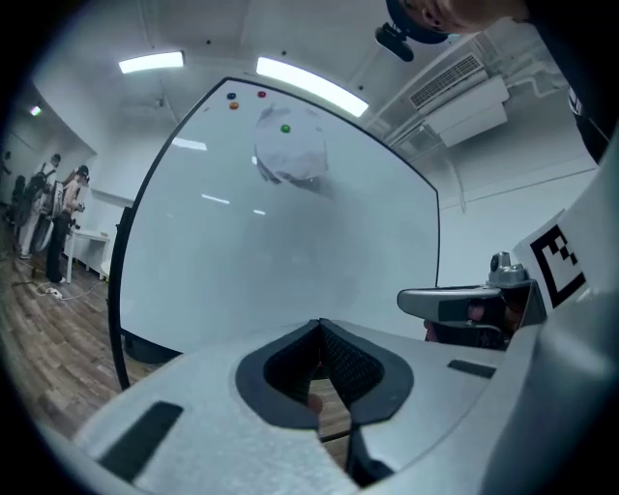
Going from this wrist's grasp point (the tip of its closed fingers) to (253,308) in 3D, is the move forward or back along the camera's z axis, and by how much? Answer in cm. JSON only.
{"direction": "forward", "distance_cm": 21.0}

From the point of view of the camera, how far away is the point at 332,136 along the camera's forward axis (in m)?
0.439

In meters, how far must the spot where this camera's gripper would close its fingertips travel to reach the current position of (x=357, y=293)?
0.353

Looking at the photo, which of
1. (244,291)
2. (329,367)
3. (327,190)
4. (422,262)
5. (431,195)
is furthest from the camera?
(431,195)

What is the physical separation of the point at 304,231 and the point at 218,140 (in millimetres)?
354

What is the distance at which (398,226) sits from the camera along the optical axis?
1.712 ft

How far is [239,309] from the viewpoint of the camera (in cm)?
30.8

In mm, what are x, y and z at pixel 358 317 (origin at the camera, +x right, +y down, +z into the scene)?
(140, 222, 425)

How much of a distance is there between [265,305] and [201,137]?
488 millimetres

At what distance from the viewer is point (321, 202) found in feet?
1.328

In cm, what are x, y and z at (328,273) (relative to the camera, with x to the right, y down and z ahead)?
(4.0, 7.1, 39.7)

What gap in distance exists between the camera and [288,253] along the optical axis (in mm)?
361

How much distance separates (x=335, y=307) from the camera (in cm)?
39.7

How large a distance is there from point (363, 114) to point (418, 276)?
1969mm

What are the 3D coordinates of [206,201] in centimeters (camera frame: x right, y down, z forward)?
(-25.6, -11.0, 29.5)

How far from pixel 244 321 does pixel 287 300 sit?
0.389 feet

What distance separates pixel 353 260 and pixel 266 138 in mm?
442

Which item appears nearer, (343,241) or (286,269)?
(286,269)

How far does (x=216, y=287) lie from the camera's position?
293 mm

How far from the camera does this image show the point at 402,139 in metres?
1.571

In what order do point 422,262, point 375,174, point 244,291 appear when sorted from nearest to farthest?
1. point 244,291
2. point 375,174
3. point 422,262

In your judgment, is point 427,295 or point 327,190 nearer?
point 427,295

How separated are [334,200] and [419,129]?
2.082 metres

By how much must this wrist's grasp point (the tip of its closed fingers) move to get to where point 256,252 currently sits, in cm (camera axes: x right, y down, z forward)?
(-14.3, -4.0, 22.3)

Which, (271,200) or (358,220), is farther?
(358,220)

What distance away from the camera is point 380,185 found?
1.647 ft

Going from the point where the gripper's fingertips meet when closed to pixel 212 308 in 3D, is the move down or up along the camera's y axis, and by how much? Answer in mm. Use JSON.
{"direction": "down", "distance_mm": 90}
